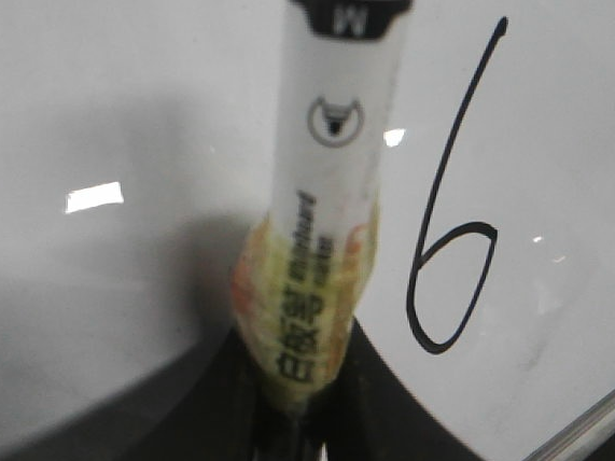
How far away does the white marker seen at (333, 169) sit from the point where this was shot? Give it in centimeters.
The depth is 6.9 cm.
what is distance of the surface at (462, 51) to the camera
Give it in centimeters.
14.0 cm or so.
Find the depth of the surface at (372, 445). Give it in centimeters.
Depth: 7.0 cm.
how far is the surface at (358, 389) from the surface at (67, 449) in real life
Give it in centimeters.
Best guess: 6.1 cm.
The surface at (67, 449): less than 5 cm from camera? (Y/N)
N
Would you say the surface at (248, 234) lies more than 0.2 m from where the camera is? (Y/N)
N
